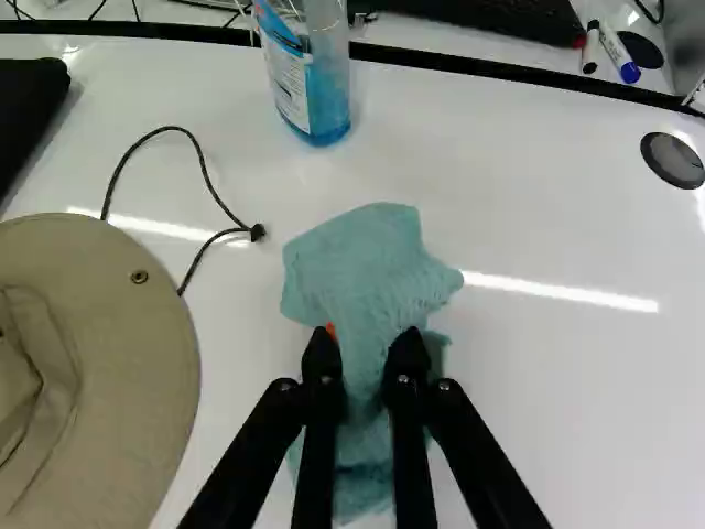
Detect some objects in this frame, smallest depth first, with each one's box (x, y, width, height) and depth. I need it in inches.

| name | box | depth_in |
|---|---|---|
| blue liquid bottle | [256, 0, 94, 145] | 8.0 |
| whiteboard marker | [599, 21, 42, 63] | 13.6 |
| whiteboard marker | [582, 20, 18, 55] | 13.9 |

